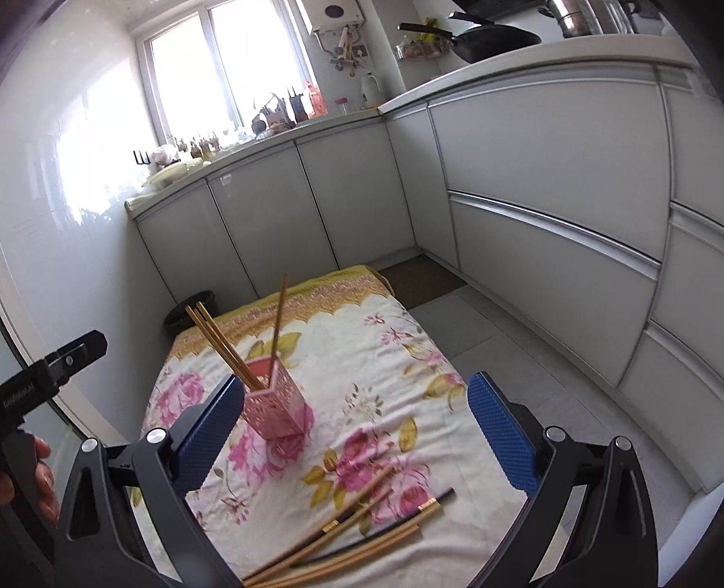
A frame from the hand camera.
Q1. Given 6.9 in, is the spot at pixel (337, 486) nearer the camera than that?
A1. nope

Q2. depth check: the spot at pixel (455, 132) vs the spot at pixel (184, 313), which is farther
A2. spot at pixel (184, 313)

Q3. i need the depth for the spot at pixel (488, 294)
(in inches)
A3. 37.0

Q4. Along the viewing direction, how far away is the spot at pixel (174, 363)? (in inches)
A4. 23.5

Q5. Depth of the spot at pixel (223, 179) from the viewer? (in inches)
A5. 38.6

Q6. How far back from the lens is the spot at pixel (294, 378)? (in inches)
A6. 18.3

